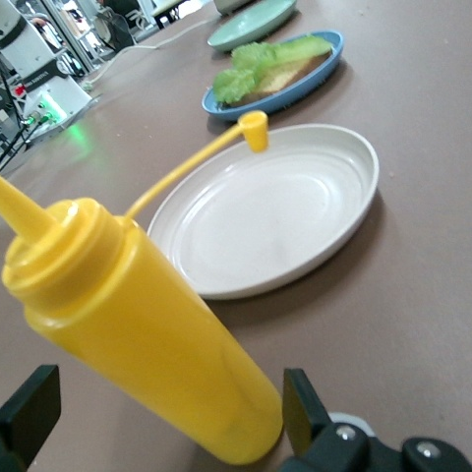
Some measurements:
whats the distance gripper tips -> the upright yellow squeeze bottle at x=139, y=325 Looks like 2.4 inches.
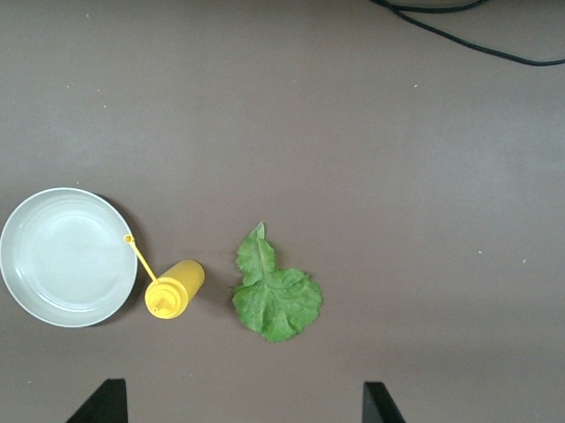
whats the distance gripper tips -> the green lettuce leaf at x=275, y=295 Looks like 15.7 inches.
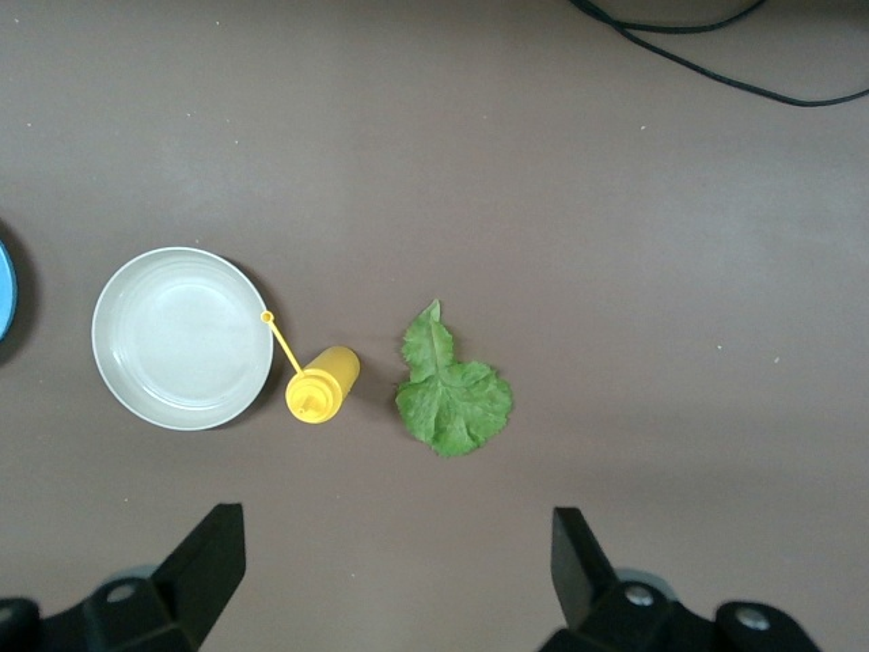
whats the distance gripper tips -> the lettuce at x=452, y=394 Looks like 15.8 inches.
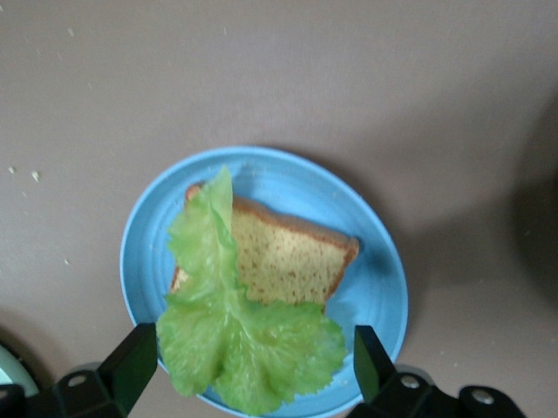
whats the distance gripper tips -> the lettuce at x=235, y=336 Looks like 2.0 inches.
